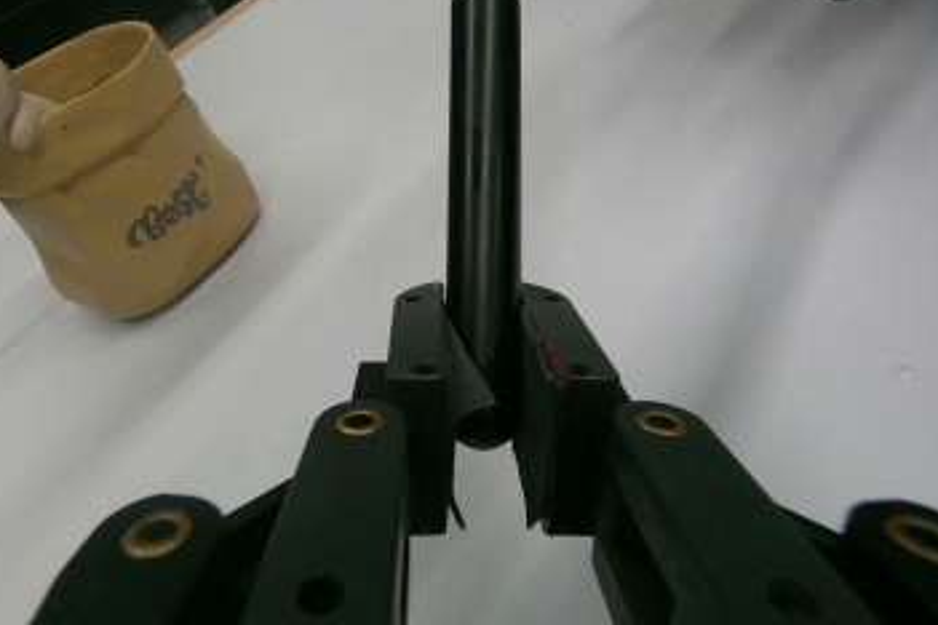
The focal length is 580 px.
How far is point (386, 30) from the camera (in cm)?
33.1
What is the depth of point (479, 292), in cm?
9.7
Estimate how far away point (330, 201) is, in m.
0.235
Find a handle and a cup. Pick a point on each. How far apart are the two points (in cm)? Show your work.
Handle: pixel (482, 185), depth ≈ 9.6 cm
Cup: pixel (132, 209), depth ≈ 19.3 cm
Offset in the image plane ≈ 10.7 cm
Depth offset = 19.3 - 9.6 = 9.7 cm
Straight-line distance = √(offset in the image plane² + depth offset²) = √(10.7² + 9.7²) = 14.4 cm
